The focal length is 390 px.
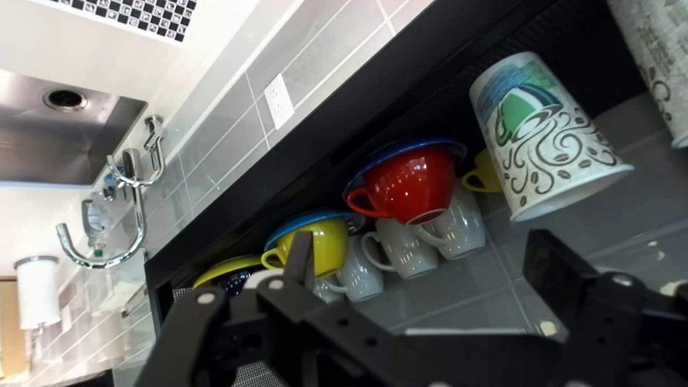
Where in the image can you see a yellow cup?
(316, 241)

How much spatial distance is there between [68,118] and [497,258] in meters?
1.34

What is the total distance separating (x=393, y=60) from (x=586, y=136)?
148 mm

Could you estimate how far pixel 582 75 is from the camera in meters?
0.39

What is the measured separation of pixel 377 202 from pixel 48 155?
141.4cm

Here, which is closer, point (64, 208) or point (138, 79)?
point (138, 79)

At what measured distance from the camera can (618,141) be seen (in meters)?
0.50

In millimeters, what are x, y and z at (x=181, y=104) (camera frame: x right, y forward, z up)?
(-481, 1152, 269)

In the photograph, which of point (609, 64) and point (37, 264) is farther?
point (37, 264)

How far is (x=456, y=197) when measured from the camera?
0.56 metres

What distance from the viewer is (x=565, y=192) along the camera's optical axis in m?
0.26

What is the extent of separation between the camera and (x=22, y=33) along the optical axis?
792 millimetres

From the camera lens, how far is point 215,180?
3.415 feet

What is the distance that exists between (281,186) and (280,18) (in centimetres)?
65.0

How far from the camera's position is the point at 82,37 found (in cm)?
84.9

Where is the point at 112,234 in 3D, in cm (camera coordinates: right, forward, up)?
(-82.5, 138.7, -13.5)

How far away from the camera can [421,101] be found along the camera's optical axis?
321mm

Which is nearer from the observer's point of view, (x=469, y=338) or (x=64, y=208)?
(x=469, y=338)

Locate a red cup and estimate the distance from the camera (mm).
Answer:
[414, 183], 371 mm
